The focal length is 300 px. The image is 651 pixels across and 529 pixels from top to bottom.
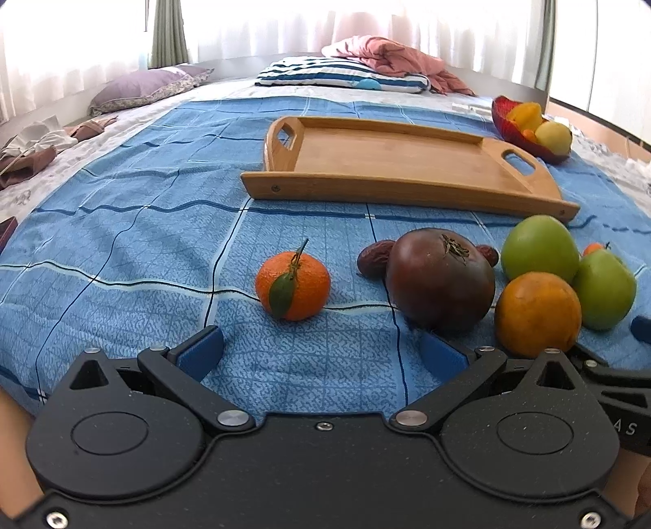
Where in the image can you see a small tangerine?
(293, 286)

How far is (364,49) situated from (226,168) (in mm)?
1042

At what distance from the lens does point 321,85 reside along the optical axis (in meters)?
1.07

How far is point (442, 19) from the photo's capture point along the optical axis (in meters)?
1.22

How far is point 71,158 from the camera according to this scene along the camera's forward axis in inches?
16.77

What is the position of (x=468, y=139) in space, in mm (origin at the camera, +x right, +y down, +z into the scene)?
(247, -201, 454)

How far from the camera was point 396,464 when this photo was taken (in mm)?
46

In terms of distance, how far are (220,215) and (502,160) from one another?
1.311ft

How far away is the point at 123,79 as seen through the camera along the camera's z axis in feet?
3.13

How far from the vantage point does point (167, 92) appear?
3.492 ft

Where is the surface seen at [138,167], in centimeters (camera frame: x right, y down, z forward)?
(-25.3, -12.2, 34.5)

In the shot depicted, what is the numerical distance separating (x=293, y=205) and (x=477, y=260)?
0.549 feet

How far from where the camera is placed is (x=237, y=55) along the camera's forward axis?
4.594 ft

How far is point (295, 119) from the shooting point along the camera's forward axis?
430mm

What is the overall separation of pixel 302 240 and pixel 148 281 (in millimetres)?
113

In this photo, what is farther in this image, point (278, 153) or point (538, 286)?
point (278, 153)

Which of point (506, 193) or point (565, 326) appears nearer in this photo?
point (565, 326)

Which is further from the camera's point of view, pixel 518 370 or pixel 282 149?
pixel 282 149
